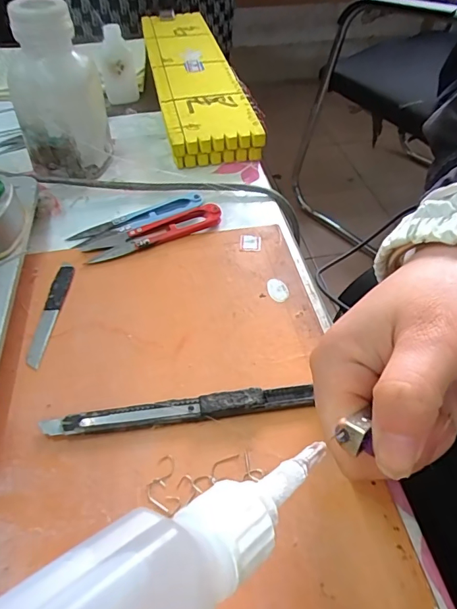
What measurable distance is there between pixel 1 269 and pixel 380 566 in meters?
0.250

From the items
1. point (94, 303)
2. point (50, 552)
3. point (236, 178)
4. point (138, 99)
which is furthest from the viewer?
point (138, 99)

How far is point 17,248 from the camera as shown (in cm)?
28.1

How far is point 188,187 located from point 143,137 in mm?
101

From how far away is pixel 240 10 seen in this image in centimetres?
150.2

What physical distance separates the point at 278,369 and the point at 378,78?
1173mm

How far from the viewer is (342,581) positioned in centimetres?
17.8

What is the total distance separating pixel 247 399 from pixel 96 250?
0.508 ft

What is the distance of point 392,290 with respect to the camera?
0.604 feet

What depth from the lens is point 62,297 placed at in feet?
0.903

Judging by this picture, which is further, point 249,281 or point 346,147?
point 346,147

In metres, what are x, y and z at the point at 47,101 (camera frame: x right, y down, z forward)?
(-0.129, -0.144, 0.312)

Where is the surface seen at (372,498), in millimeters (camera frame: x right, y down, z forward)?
(63, 85, 197)

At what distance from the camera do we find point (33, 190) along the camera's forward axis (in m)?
0.325

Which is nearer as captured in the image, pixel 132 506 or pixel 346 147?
pixel 132 506

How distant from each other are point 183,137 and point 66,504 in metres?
0.286

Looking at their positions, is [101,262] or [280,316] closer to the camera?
[280,316]

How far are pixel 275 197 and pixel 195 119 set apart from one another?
4.20 inches

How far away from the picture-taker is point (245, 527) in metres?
0.105

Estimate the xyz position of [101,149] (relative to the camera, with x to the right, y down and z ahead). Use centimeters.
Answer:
(-10.4, -12.7, 36.0)

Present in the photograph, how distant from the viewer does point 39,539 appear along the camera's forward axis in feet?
0.615

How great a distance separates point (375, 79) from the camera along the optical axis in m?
1.163

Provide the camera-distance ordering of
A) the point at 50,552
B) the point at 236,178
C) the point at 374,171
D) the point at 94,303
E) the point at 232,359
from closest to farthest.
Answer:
the point at 50,552 < the point at 232,359 < the point at 94,303 < the point at 236,178 < the point at 374,171
